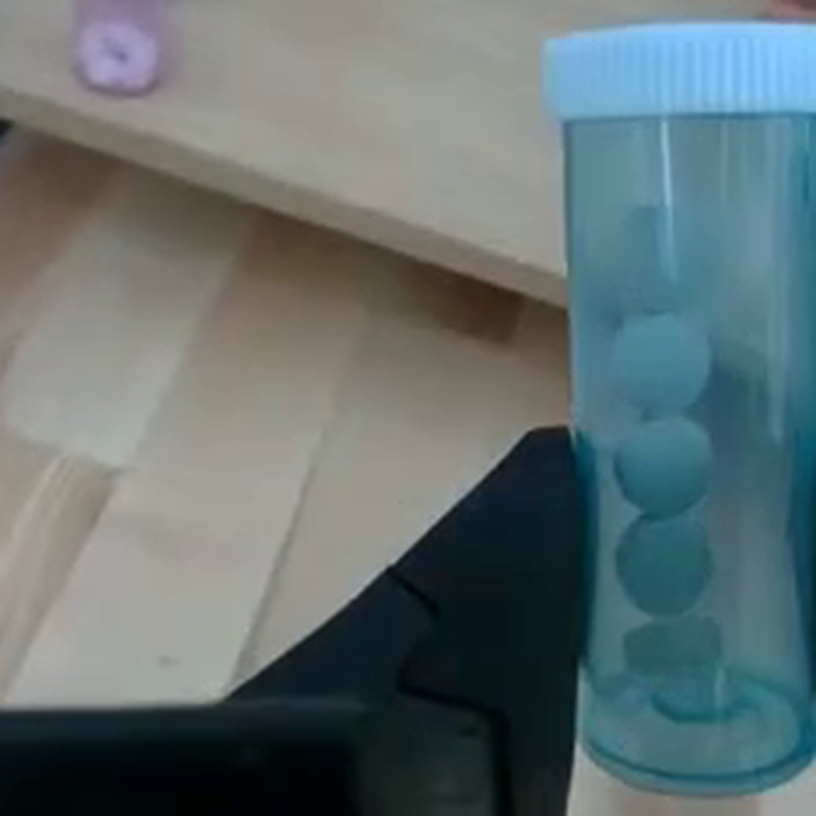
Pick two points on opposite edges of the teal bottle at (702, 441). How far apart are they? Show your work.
True size: about 6.1 cm
Edge pixels: (702, 22), (702, 793)
Size in pixels = 793 - 22 = 771 px
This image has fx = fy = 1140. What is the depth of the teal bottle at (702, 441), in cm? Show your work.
Distance = focal length * true size / size in pixels = 1140 * 6.1 / 771 = 9.0 cm
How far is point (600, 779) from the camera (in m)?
0.274
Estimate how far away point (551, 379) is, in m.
0.350
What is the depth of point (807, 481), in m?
0.094
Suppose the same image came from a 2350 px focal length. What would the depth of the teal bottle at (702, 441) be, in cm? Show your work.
Distance = focal length * true size / size in pixels = 2350 * 6.1 / 771 = 18.6 cm
